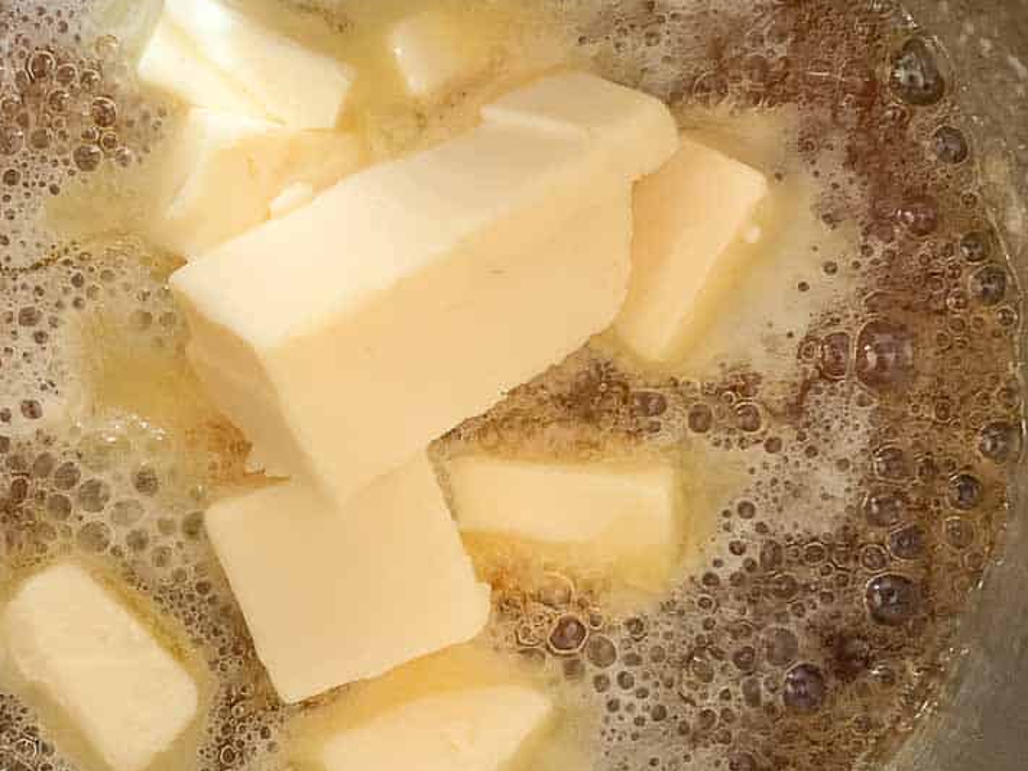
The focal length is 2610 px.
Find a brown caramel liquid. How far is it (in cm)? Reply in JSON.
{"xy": [126, 459], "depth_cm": 35.3}
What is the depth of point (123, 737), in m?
0.342
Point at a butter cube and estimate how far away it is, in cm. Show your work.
Pixel: (422, 288)
Edge pixels: (223, 408), (677, 135)
Size in pixels = sqrt((677 - 223)**2 + (408 - 135)**2) = 530 px
True size ~ 6.6 cm
Distance = focal length * true size / size in pixels = 2610 * 6.6 / 530 = 32.5 cm
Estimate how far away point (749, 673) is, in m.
0.351
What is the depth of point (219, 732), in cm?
34.8
